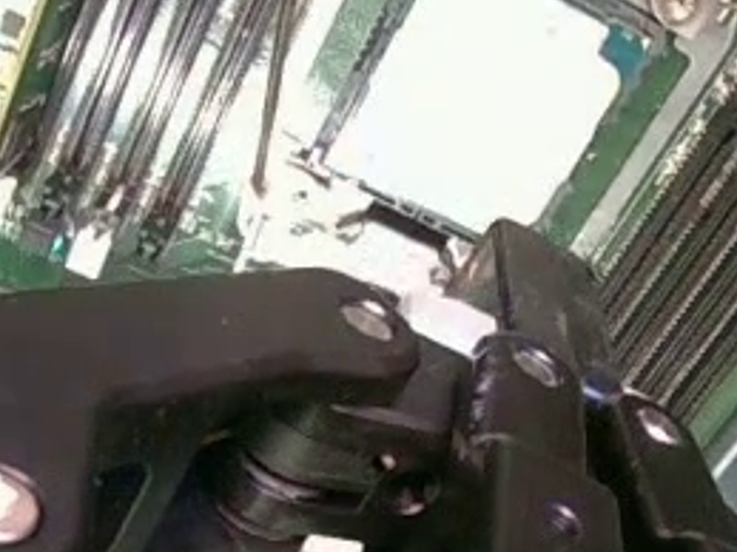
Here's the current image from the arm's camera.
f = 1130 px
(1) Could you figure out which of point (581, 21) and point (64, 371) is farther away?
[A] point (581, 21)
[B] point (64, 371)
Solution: A
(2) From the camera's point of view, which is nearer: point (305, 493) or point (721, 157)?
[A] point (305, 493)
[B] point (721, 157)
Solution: A
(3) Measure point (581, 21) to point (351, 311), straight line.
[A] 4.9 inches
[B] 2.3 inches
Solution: A
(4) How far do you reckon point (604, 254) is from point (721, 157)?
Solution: 1.3 inches
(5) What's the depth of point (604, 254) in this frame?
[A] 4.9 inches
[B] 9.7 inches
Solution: B
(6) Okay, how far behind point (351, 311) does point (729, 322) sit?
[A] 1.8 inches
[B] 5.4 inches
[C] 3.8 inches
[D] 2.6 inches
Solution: B
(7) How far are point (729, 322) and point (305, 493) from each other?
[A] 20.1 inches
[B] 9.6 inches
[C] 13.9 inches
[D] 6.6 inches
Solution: D
